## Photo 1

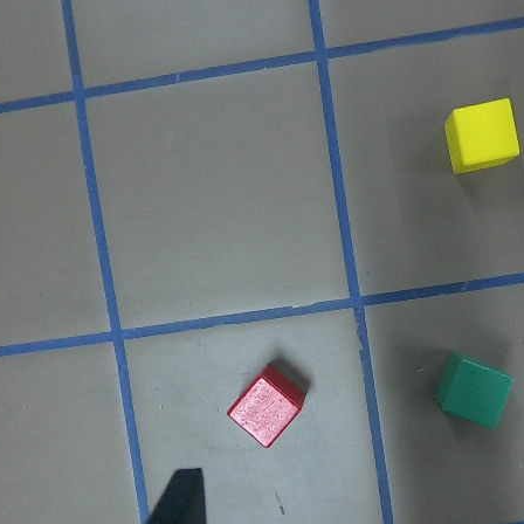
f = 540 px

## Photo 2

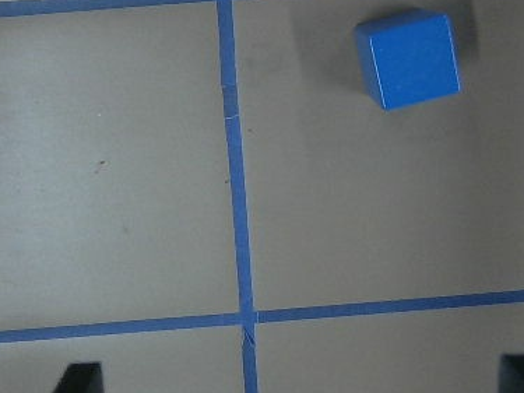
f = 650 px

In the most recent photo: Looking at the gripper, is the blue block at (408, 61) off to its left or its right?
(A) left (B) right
B
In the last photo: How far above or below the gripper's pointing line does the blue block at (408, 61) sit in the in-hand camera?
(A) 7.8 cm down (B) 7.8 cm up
B
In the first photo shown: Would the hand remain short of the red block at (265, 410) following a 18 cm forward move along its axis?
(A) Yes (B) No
A
